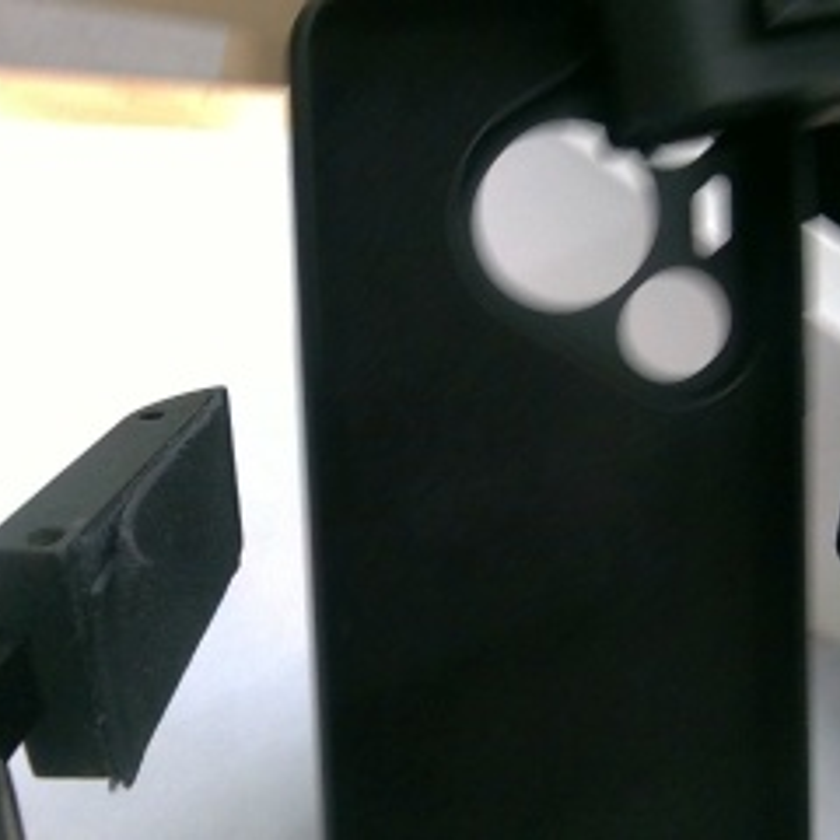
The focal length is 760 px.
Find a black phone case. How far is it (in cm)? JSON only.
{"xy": [558, 502], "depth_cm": 8.9}
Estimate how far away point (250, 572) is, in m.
0.204
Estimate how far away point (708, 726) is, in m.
0.083
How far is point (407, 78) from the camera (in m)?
0.112
